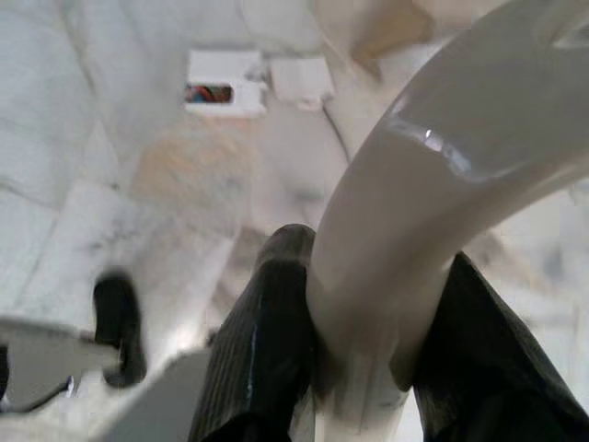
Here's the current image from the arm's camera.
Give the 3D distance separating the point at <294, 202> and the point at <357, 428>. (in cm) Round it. Roughly 58cm
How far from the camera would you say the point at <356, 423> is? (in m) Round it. Roughly 0.07m
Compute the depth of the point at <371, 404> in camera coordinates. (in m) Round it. Roughly 0.07m
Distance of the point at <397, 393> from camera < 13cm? Yes
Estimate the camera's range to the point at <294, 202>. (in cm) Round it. Roughly 65cm
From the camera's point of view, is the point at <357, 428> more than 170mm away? No
